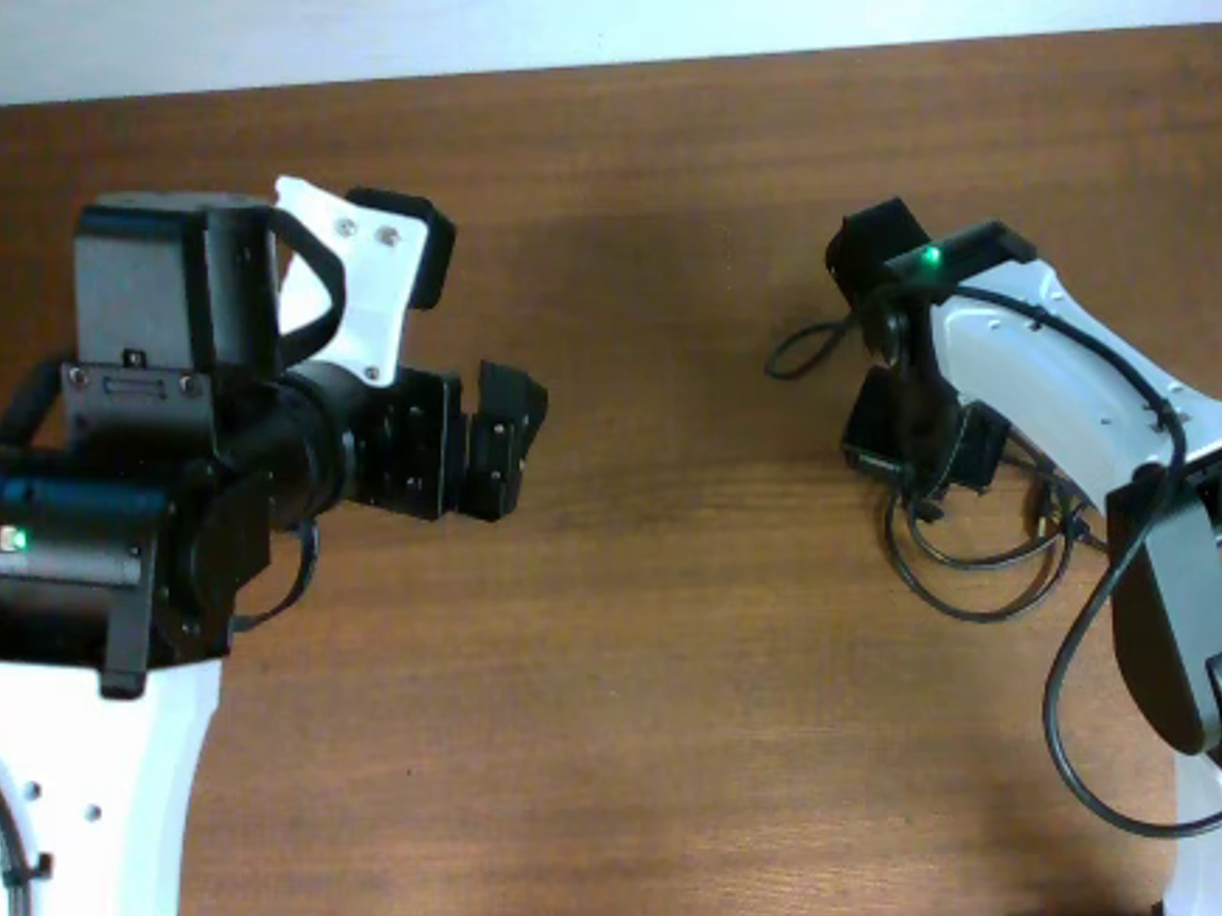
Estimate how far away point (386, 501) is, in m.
0.545
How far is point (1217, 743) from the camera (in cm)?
52.0
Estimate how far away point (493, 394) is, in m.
0.545
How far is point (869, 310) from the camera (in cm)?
69.1
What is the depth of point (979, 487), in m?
0.816
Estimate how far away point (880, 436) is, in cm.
83.5
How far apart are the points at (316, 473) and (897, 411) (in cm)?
39.9
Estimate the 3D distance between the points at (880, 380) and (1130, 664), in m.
0.337
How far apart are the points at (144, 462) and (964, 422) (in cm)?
50.7
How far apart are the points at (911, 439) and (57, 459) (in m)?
0.520
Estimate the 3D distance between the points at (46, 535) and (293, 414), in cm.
12.3
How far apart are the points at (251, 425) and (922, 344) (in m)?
0.358
